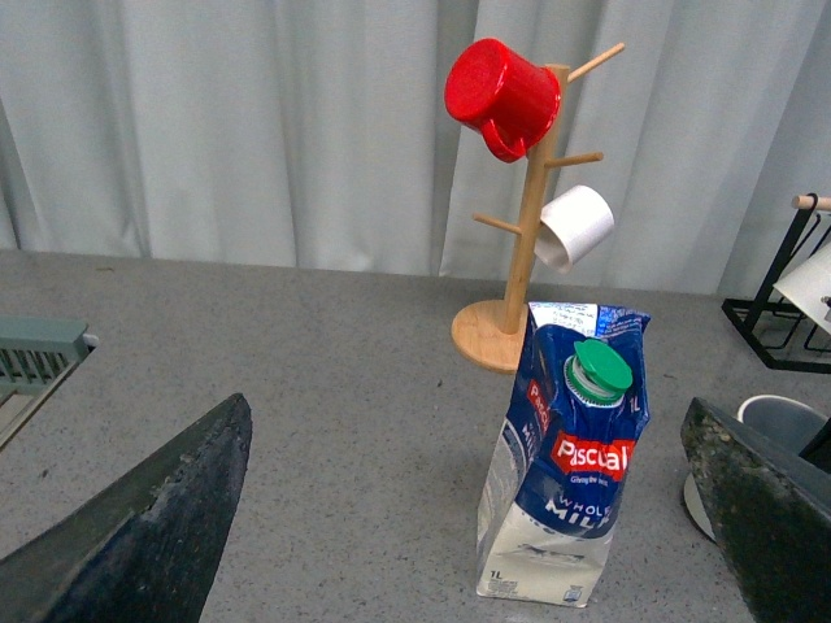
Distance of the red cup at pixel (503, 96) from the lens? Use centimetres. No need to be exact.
approximately 39 cm
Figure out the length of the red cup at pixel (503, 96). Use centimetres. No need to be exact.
approximately 9 cm
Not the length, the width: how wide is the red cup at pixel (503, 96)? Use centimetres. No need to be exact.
approximately 6 cm
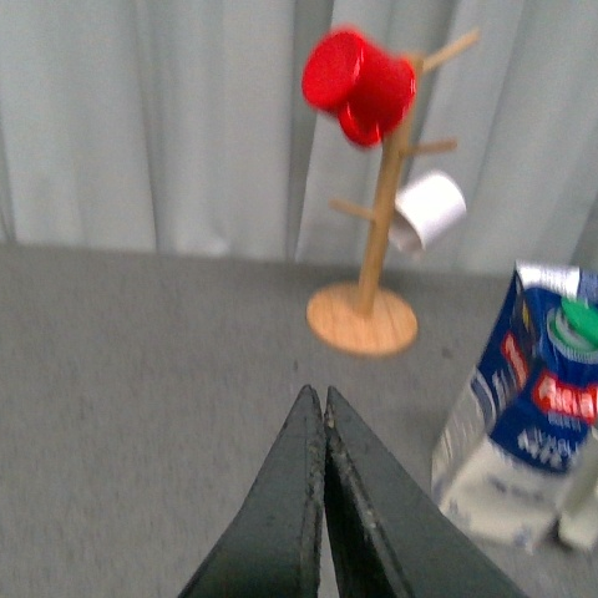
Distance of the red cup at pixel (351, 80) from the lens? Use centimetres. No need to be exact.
approximately 37 cm
